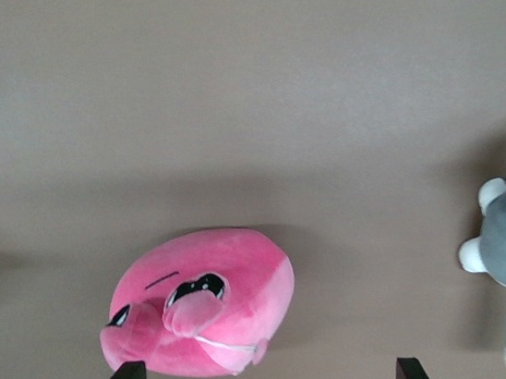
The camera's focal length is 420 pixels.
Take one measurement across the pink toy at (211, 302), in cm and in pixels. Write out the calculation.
True span ~ 16.2 cm
Opposite edges: (111, 302), (288, 302)
Apparent span = 288 - 111 = 177 px
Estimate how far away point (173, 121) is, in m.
0.47
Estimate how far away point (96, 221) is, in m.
0.49
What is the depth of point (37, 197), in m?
0.48
